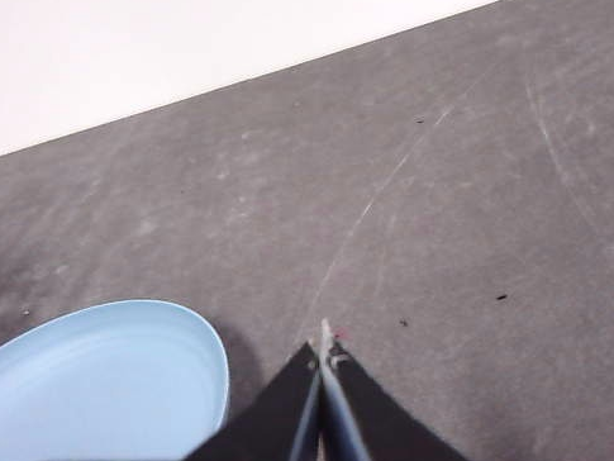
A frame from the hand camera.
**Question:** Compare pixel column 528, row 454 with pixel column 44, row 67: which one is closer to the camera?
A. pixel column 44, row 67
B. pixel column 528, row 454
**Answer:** B

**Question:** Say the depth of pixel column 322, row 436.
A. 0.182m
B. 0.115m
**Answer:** B

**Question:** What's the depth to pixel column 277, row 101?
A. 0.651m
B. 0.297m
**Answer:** A

